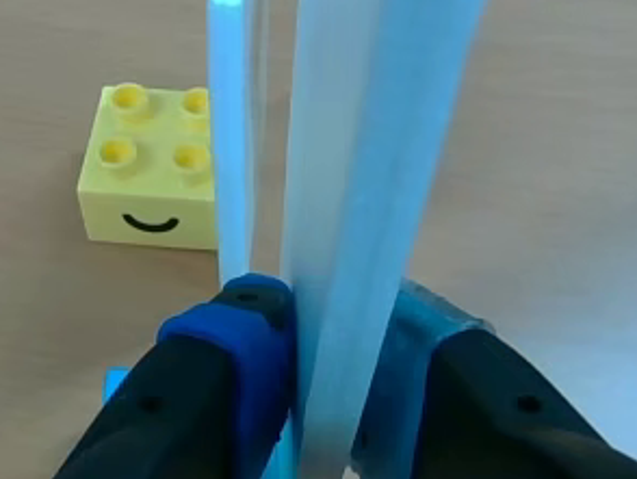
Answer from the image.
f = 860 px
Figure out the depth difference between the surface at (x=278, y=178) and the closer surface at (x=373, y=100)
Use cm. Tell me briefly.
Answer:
Roughly 13.6 cm farther from the camera.
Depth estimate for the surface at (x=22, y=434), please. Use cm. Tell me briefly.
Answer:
Its depth is about 16.1 cm.
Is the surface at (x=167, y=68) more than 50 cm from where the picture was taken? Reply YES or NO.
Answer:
NO
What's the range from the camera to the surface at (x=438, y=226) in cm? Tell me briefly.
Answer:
I'd estimate 19.7 cm.
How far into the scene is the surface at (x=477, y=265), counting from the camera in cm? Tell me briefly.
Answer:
Looks like 19.3 cm.
